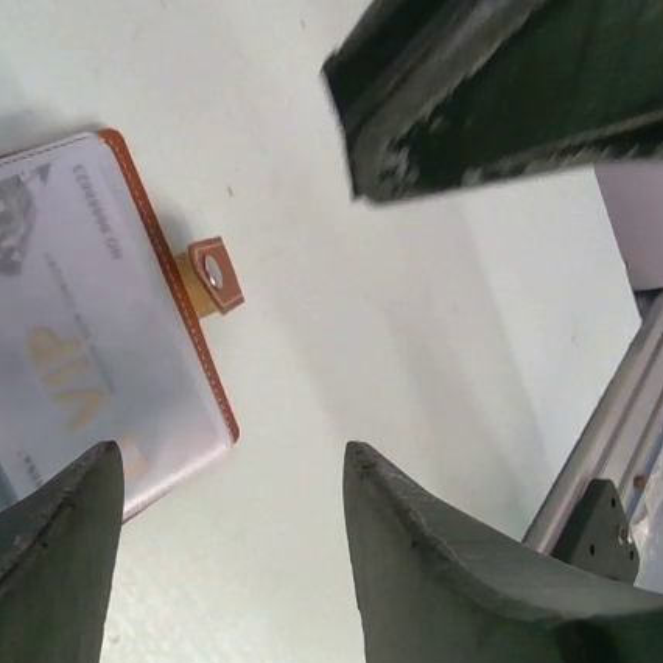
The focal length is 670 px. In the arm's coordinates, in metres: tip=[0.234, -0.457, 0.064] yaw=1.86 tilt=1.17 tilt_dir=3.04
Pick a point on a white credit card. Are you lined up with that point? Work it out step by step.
White credit card: pixel (17, 242)
Spot straight below the gripper: (142, 457)
Error right in the image ≈ -0.036 m
Error up in the image ≈ 0.051 m
Image right, in the arm's axes = (cos(yaw), sin(yaw)) = (cos(1.86), sin(1.86)) = (-0.285, 0.958)
Image up, in the arm's axes = (-sin(yaw), cos(yaw)) = (-0.958, -0.285)
Move = error right × image right + error up × image up = -0.036 × (-0.285, 0.958) + 0.051 × (-0.958, -0.285) = (-0.039, -0.049) m
Target = tip + move = (0.234, -0.457) + (-0.039, -0.049) = (0.195, -0.506) m
Length of the move = √((-0.039)² + (-0.049)²) = 0.063 m
Lined up (within 0.02 m)? 0.063 ≥ 0.02, so no
